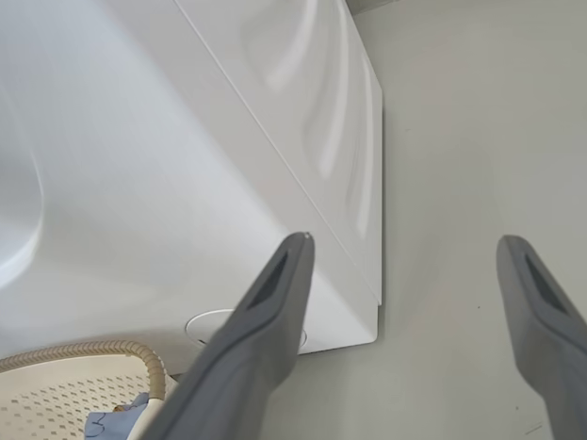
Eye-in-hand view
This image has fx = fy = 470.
So how far away from us is the point at (187, 173) in this picture? I need it in mm.
284 mm

The point at (530, 93) is how far from the camera? I need it in mm.
558 mm

Of the two, the point at (185, 254) and the point at (292, 392), which one is farther back?
The point at (292, 392)

I'm trying to tell which is farther from the camera, the point at (257, 44) or the point at (566, 156).
The point at (566, 156)

what depth is the point at (73, 155) at
I need it in mm.
285 mm

